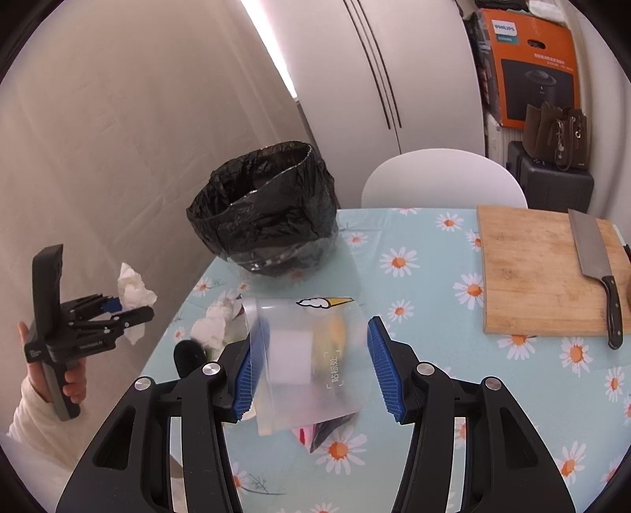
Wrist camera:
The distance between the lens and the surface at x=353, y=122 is 1196 mm.
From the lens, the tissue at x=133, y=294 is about 214 mm away.
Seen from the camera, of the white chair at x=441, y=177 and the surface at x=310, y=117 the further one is the surface at x=310, y=117.
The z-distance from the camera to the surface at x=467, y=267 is 321 mm.
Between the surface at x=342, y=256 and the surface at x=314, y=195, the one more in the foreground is the surface at x=314, y=195.
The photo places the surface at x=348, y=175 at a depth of 1493 mm.
